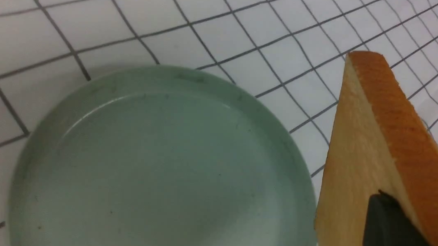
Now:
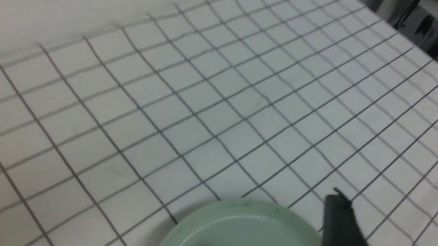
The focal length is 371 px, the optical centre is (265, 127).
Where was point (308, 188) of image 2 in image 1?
[279, 81]
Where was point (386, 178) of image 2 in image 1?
hidden
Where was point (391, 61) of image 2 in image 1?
out of view
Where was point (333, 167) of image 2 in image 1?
[311, 65]
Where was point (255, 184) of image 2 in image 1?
[212, 60]
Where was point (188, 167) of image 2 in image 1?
[118, 12]
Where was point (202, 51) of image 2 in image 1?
out of view
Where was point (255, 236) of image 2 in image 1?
[204, 124]
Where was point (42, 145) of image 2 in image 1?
out of view
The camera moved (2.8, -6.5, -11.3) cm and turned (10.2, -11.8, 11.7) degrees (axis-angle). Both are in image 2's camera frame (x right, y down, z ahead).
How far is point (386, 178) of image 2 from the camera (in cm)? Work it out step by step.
In image 1: hidden, so can't triangulate
Estimated depth ≈ 50.1 cm
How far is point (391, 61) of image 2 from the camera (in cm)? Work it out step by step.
In image 1: out of view, so can't triangulate
Estimated depth ≈ 63.5 cm
